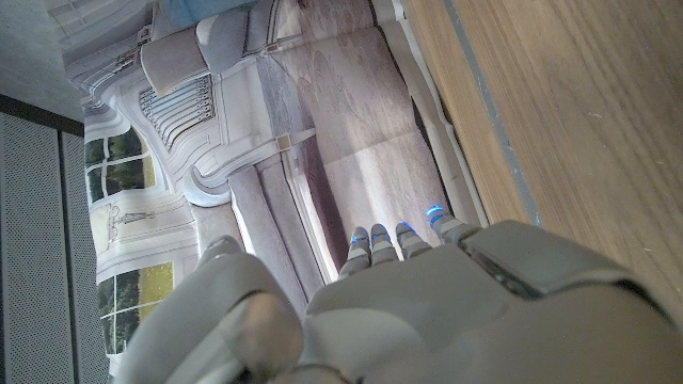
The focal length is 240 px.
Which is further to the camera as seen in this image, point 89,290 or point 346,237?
point 89,290

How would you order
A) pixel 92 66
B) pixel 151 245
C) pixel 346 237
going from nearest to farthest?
pixel 346 237 → pixel 151 245 → pixel 92 66

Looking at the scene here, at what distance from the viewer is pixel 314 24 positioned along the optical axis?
0.460m

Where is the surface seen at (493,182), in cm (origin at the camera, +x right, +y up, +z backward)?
(19.5, 2.5, -30.5)

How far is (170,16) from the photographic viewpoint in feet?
2.004

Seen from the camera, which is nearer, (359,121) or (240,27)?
(359,121)

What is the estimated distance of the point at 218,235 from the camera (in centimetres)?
51.8

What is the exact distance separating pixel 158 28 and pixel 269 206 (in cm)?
58.0

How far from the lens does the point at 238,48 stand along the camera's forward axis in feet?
1.564

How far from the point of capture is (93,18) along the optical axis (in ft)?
2.218

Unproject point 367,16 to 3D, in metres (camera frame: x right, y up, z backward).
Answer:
(0.048, 0.334, -0.458)

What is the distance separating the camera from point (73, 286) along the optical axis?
3.474ft

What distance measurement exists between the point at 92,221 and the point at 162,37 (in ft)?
1.526

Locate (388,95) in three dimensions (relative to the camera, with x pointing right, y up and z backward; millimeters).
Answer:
(77, 167, -395)

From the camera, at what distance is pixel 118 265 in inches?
21.39

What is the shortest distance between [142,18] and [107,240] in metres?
0.547

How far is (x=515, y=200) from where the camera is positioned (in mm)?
266

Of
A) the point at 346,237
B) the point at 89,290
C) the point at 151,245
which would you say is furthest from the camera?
the point at 89,290

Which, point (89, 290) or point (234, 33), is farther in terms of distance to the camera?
point (89, 290)

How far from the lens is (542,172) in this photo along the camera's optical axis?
215 millimetres

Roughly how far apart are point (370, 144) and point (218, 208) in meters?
0.349

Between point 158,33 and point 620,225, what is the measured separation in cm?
89.6

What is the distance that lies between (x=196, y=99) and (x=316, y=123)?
0.270 m
